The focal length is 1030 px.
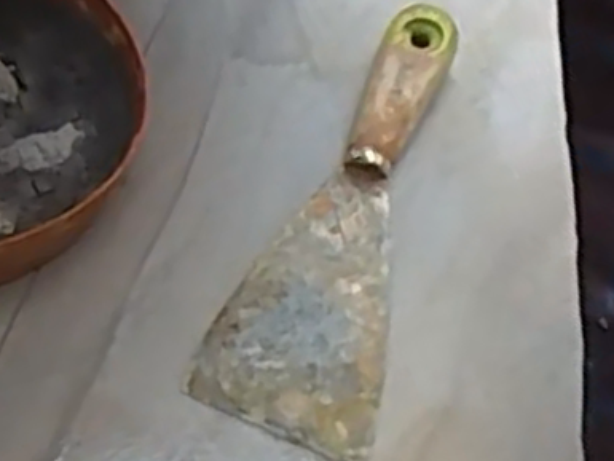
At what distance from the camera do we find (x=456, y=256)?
44.1cm

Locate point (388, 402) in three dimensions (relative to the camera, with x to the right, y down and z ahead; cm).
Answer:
(2.8, 6.3, 40.2)

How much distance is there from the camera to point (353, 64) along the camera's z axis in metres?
0.484

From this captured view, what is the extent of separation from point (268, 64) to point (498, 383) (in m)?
0.172

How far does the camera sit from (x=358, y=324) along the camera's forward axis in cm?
41.0

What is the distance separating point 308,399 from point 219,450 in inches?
1.49

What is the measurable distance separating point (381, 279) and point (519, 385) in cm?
6.2

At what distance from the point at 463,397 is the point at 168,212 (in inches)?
5.27

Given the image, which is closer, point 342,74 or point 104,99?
point 104,99

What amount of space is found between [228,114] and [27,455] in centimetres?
17.4

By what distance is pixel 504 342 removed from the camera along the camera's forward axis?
1.389 feet

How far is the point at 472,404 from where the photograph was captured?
40.8 centimetres

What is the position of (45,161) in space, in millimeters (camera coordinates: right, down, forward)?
(-105, -27, 406)

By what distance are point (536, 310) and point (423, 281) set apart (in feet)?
0.142

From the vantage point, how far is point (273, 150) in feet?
1.481

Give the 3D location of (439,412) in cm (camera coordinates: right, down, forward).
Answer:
(4.6, 6.6, 40.3)

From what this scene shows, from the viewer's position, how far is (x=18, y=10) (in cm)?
45.2

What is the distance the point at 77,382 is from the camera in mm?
388

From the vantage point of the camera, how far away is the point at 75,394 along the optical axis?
385mm
